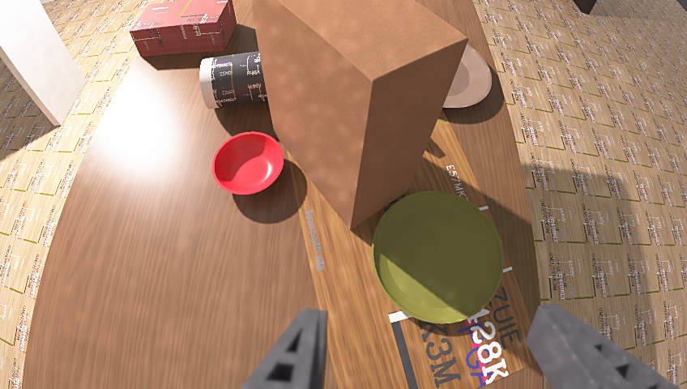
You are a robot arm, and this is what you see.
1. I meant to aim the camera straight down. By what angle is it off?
27°
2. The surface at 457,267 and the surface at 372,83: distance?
249 mm
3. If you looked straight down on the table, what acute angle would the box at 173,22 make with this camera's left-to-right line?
2°
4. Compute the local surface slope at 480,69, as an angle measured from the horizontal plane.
24°
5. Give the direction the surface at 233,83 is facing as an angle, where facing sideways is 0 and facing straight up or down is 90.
36°
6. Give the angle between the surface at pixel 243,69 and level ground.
27°
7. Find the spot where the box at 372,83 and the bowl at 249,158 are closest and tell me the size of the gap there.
10 mm
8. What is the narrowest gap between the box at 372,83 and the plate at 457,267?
6 mm
